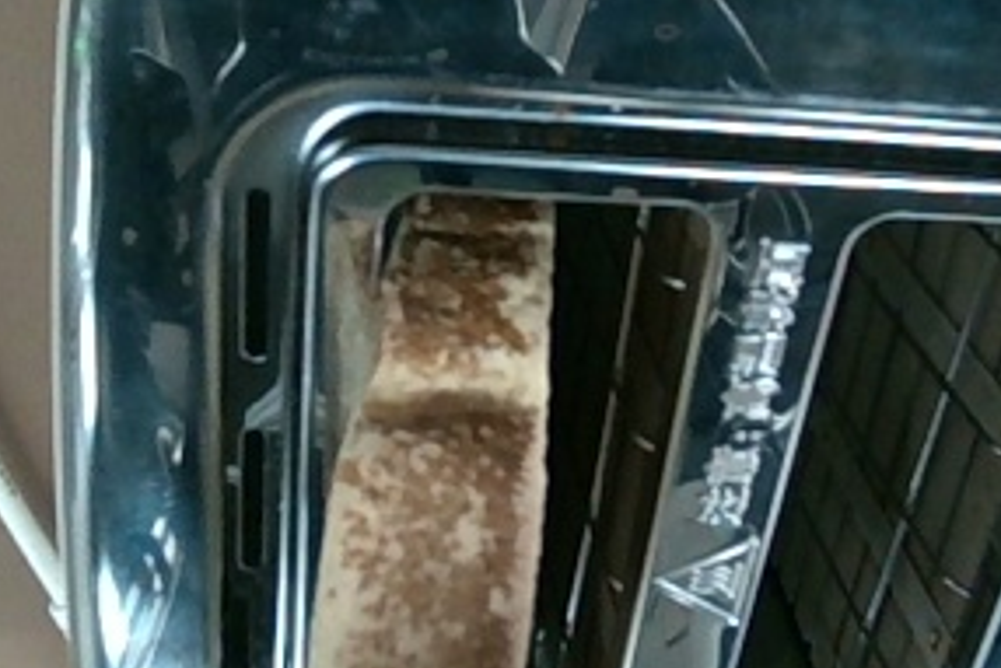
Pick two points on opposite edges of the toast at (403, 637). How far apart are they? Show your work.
True size ≈ 2.0 cm
Opposite edges: (314, 626), (526, 653)
Apparent size = √((526 − 314)² + (653 − 626)²) = 214 px
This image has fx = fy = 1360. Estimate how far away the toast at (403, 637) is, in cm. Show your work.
Distance = focal length × true size / apparent size = 1360 × 2.0 / 214 = 12.7 cm
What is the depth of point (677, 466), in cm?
16.6
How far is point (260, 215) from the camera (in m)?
0.140
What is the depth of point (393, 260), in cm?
15.3
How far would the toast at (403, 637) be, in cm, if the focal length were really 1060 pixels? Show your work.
Distance = focal length × true size / apparent size = 1060 × 2.0 / 214 = 9.9 cm
